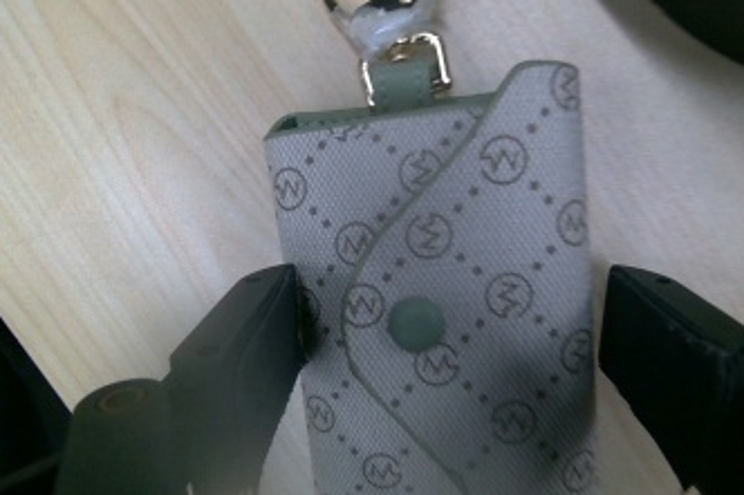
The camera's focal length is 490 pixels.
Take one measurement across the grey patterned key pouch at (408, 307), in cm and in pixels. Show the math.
Real size ≈ 5.5 cm
Endpoints: (310, 313), (590, 296)
Size in pixels = √((590 - 310)² + (313 - 296)²) = 281 px
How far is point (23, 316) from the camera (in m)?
0.138
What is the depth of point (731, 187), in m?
0.103
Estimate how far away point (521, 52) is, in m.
0.106
